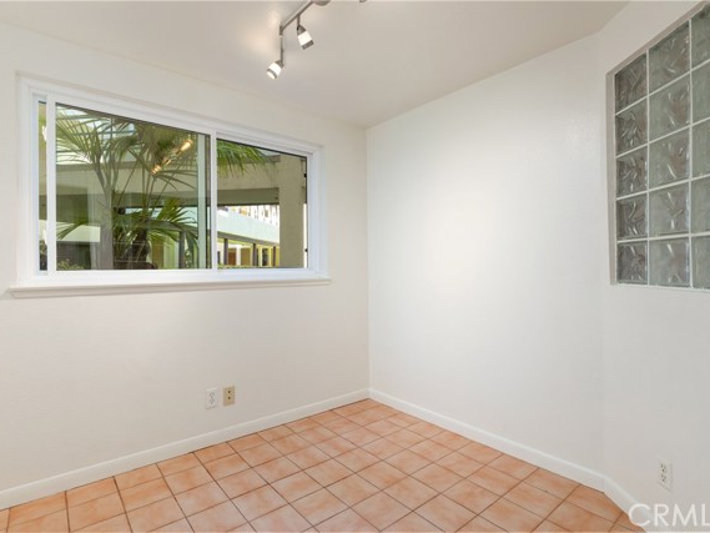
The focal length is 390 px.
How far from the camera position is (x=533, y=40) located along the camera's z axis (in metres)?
2.09

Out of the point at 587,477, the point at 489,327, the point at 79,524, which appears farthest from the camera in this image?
the point at 489,327

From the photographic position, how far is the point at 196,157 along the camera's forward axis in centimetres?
258

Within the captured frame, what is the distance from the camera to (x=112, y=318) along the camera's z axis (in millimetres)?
2143

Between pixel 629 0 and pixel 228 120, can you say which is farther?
pixel 228 120

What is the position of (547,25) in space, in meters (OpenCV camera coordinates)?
(0.95, -1.19, 1.96)

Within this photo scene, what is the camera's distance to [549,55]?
220 centimetres

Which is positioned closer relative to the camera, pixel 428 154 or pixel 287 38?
pixel 287 38

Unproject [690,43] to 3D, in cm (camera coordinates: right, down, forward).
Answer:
(130, -87, 154)

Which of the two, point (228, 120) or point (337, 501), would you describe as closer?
point (337, 501)

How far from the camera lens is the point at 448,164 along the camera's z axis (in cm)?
276

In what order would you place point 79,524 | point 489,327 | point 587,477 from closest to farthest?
point 79,524 < point 587,477 < point 489,327

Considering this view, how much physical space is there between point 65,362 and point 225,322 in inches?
34.4

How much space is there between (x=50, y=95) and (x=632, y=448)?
3.36 meters

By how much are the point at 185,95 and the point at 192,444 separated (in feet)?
7.16

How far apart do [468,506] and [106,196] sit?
8.42ft

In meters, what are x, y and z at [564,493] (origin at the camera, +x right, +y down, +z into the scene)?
(1.05, 1.14, 1.99)

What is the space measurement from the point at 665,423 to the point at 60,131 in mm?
3224

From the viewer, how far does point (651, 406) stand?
5.56 ft

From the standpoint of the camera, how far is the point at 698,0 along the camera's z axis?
1.46 m

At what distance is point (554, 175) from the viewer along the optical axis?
2192 mm

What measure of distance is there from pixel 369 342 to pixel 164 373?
168cm

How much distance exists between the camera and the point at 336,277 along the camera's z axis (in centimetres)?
319
